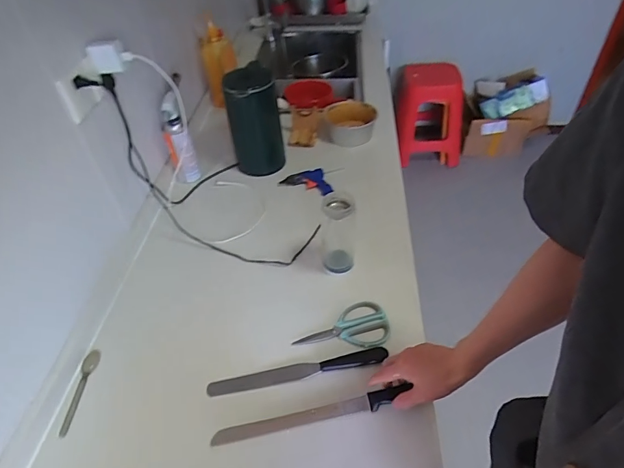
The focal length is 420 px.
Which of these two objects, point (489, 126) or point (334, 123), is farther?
point (489, 126)

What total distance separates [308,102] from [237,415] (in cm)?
111.7

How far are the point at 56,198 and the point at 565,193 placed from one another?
0.886m

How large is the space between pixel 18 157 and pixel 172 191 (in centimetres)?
40.2

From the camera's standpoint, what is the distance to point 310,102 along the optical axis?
4.865ft

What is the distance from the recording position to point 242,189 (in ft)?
3.624

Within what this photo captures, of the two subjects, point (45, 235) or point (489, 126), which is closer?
point (45, 235)

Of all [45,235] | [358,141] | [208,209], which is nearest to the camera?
[45,235]

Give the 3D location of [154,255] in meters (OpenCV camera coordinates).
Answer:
(-0.374, 0.051, 0.990)

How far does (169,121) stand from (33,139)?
33.0 cm

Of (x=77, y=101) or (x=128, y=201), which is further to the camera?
(x=128, y=201)

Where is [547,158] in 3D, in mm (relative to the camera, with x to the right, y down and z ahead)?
(226, -72, 399)

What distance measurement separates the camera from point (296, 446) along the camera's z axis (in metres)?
0.656

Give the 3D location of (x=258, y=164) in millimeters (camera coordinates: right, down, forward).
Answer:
(-196, -252, 1514)

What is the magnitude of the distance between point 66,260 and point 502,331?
86.2 centimetres

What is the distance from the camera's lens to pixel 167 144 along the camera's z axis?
1.092 meters

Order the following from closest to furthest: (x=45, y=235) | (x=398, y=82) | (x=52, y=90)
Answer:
(x=52, y=90) < (x=45, y=235) < (x=398, y=82)

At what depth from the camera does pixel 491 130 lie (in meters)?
2.466

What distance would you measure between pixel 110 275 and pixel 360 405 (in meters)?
0.633

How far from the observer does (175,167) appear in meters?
1.109

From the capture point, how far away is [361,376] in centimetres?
71.0

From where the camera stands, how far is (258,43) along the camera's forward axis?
1976mm

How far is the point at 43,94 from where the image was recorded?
730mm
